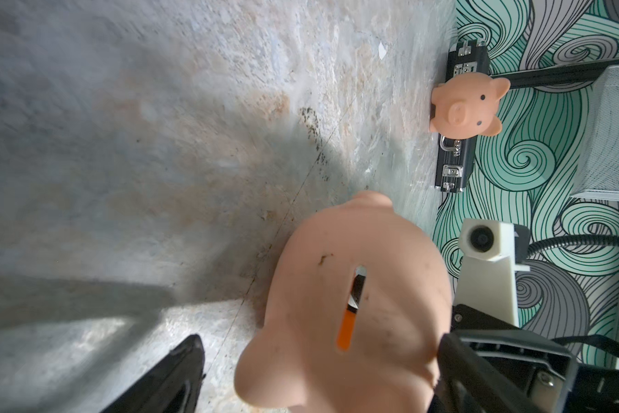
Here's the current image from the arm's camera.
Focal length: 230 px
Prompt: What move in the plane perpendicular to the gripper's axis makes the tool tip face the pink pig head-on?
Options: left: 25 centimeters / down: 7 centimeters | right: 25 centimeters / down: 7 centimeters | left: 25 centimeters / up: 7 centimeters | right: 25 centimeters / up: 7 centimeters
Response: right: 25 centimeters / up: 7 centimeters

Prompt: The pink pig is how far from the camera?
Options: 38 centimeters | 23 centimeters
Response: 38 centimeters

